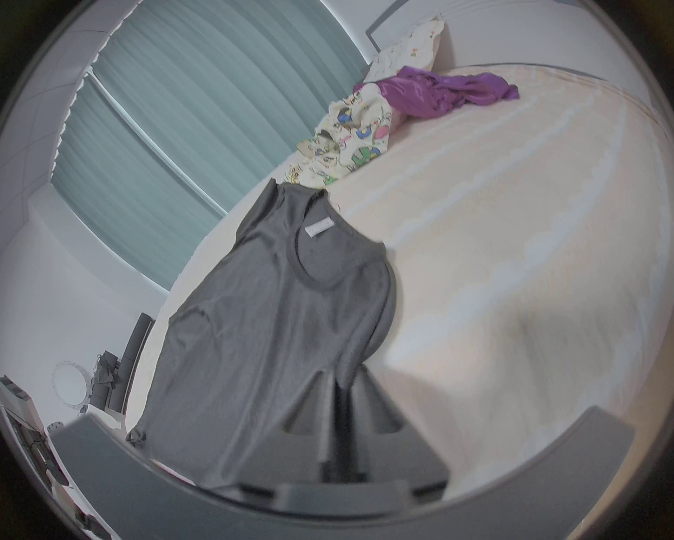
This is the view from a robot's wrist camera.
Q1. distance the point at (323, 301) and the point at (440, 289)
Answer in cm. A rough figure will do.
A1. Somewhere around 9 cm.

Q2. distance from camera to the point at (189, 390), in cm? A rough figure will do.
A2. The depth is 20 cm.

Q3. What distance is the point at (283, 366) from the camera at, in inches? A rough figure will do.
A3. About 6 in.

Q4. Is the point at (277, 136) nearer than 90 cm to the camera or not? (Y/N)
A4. N

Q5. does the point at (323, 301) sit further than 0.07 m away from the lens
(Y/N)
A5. Y

